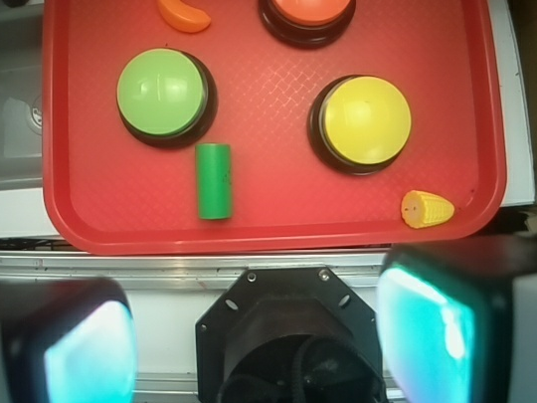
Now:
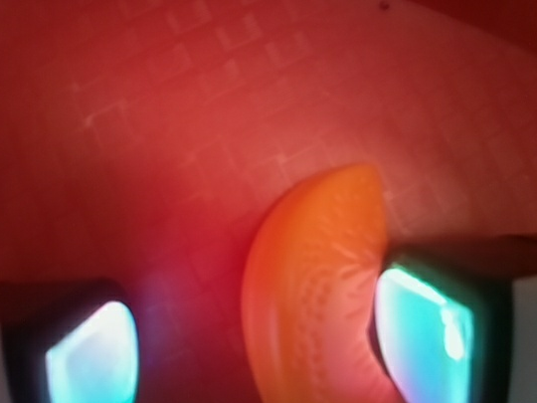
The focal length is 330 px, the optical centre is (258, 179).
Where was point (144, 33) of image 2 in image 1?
out of view
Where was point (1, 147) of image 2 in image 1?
[95, 12]
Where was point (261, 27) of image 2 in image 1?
out of view
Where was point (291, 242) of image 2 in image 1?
[158, 2]
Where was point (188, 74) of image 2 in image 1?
out of view
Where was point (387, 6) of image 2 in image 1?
out of view
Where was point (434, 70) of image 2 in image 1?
out of view
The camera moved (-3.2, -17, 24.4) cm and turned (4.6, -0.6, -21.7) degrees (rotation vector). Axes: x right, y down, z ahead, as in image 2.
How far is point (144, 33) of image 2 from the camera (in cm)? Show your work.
In image 1: out of view, so can't triangulate
Estimated depth ~ 6.8 cm
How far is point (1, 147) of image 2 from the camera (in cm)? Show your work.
In image 1: (95, 12)
Lens distortion: too large to triangulate
Estimated depth ~ 6.4 cm
